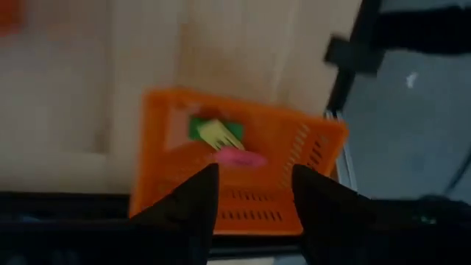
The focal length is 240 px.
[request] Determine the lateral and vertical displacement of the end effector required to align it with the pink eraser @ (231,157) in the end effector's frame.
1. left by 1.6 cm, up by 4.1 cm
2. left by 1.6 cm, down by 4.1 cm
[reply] 2
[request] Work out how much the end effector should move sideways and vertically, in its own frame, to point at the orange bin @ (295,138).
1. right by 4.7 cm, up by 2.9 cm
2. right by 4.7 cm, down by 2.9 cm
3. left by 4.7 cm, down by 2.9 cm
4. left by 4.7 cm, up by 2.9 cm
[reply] 2
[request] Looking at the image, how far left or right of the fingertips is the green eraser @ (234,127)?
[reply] left by 1.3 cm
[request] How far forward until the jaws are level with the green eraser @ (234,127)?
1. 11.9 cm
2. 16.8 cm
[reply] 1
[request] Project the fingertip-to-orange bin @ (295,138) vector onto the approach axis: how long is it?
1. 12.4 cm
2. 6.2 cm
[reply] 1
